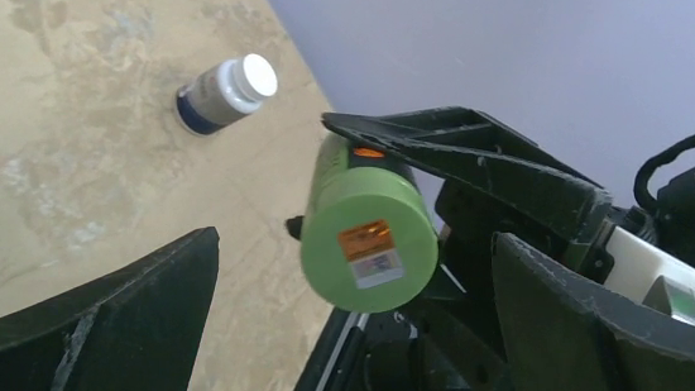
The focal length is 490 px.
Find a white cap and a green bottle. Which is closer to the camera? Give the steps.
White cap: at (254, 76), depth ≈ 41.2 cm
Green bottle: at (369, 249), depth ≈ 17.5 cm
Comparison: 17.5 < 41.2
Answer: green bottle
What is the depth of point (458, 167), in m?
0.203
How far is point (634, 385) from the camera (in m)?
0.067
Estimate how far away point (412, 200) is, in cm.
17.6
